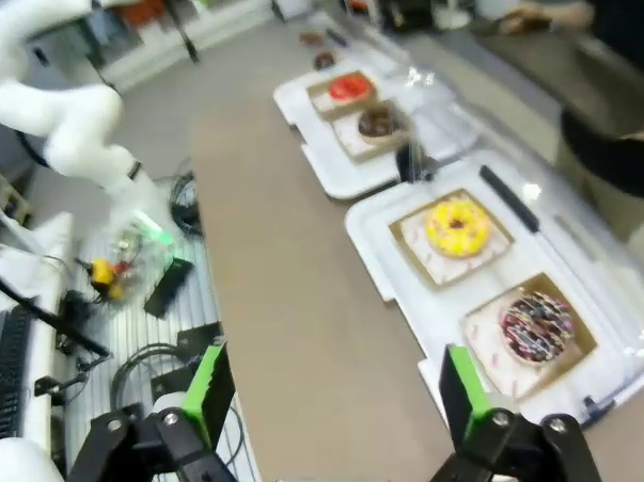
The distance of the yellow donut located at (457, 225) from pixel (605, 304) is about 25.1 cm.
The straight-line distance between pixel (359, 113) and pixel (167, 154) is 212.9 cm.
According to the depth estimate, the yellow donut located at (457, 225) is 55.0 cm from the camera.
